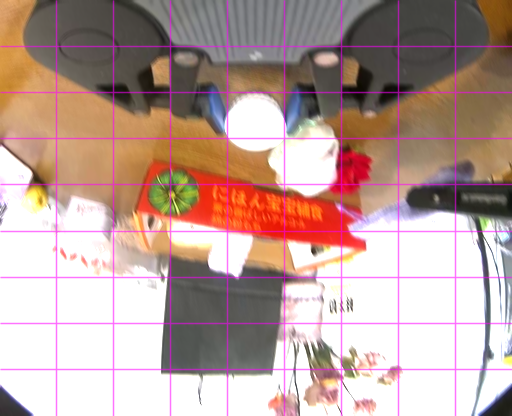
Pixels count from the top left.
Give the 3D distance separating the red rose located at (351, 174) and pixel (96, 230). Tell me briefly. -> Around 46.2 cm.
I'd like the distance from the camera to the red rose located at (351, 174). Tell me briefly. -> Its depth is about 22.9 cm.
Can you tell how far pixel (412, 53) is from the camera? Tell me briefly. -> I'd say 4.5 cm.
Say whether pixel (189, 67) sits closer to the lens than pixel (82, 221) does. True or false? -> True.
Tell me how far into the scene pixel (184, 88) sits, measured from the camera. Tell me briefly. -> Its depth is about 7.3 cm.
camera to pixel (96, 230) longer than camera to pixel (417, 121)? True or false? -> True.
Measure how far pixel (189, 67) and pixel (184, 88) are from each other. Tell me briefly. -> It's about 1.3 cm.
